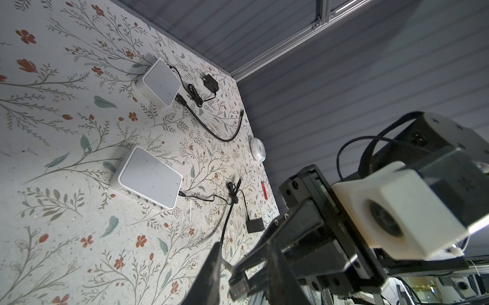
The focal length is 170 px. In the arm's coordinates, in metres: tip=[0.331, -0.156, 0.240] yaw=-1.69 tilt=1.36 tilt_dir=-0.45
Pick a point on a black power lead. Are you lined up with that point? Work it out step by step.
Black power lead: pixel (179, 97)
Spot straight below the gripper: (68, 284)
Offset right in the image ≈ 0.025 m
Offset up in the image ≈ 0.349 m
Image right, in the arm's axes = (cos(yaw), sin(yaw)) = (cos(-1.69), sin(-1.69)) = (-0.119, -0.993)
Image up, in the arm's axes = (-sin(yaw), cos(yaw)) = (0.993, -0.119)
Move = offset right × image right + offset up × image up = 0.025 × (-0.119, -0.993) + 0.349 × (0.993, -0.119) = (0.344, -0.066) m
Goal = tip + move = (0.331, -0.156) + (0.344, -0.066) = (0.675, -0.222) m
Distance to move = √(0.344² + (-0.066)²) = 0.350 m
Lined up (within 0.02 m)? 0.350 ≥ 0.02, so no
